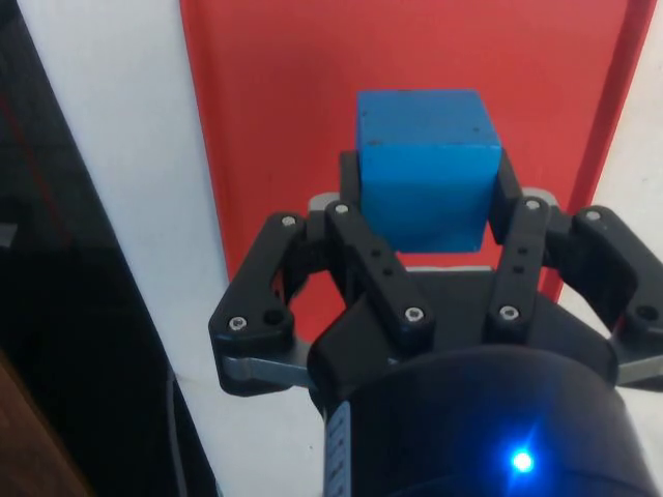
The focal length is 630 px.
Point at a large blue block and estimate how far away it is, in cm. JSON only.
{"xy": [424, 166], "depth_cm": 19.5}
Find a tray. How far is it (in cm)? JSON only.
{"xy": [269, 93], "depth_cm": 40.0}
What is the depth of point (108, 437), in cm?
147.8
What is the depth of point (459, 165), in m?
0.195
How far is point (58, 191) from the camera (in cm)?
148.2
